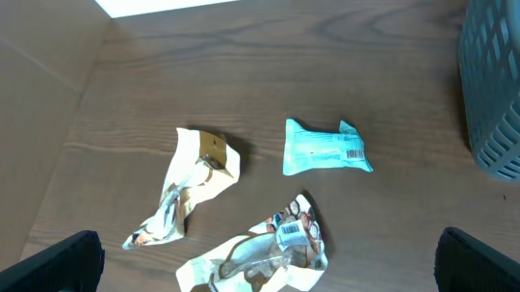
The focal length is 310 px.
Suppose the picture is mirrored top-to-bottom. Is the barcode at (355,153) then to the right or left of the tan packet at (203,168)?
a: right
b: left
a
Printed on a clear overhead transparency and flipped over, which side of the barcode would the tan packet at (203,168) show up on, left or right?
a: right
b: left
a
